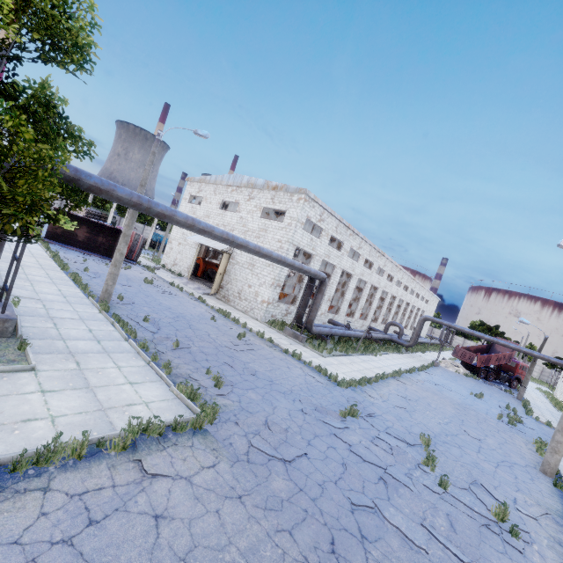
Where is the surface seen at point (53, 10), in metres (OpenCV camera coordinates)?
(-4.96, -5.88, 6.12)

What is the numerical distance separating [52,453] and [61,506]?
0.91 meters

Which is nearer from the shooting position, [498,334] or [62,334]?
[62,334]

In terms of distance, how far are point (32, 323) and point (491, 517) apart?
15102mm

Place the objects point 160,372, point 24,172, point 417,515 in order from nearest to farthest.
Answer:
1. point 24,172
2. point 417,515
3. point 160,372

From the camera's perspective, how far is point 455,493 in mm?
8281

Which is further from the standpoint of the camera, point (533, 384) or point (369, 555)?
point (533, 384)

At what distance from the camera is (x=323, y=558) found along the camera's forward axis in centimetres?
494

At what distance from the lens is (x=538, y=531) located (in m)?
7.95

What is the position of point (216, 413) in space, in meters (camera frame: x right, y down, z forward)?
(-1.77, 3.59, 7.69)

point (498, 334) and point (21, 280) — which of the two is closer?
point (21, 280)

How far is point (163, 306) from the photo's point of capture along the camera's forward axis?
17.3 metres

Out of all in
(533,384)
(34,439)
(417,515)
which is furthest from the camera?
(533,384)

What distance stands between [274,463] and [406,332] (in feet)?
190

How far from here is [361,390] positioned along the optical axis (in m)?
14.9

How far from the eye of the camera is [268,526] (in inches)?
204

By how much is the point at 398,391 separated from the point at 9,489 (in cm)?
1739

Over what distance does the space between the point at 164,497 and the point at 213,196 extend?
29.4 meters

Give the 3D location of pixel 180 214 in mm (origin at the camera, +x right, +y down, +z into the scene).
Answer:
(-3967, -2650, 11086)

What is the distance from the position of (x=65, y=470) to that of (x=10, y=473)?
732mm

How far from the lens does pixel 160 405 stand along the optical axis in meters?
7.60

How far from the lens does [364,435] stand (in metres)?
10.0

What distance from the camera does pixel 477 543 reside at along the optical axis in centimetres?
655
